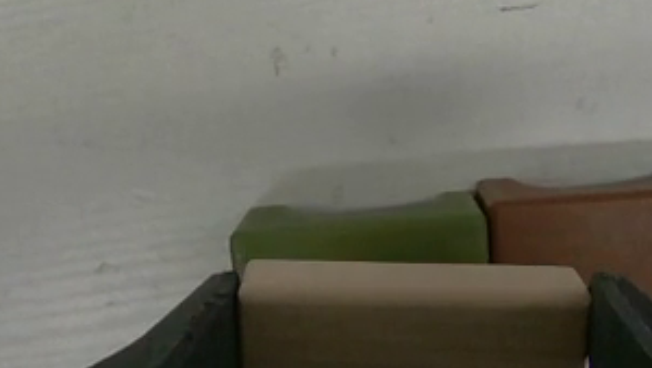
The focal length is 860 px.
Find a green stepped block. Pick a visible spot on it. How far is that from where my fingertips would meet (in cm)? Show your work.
Where the fingertips would meet: pixel (424, 280), depth ≈ 14.9 cm
Green stepped block: pixel (446, 227), depth ≈ 19.4 cm
Ahead = object depth − fingertip depth = 19.4 − 14.9 = 4.5 cm
Right of the fingertips ≈ 0.5 cm
Down from the fingertips ≈ -0.6 cm
Straight-line distance = √(ahead² + right² + down²) = √(4.5² + 0.5² + (-0.6)²) = 4.6 cm
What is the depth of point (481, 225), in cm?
19.5
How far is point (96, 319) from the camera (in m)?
0.224
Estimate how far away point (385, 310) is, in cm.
13.8
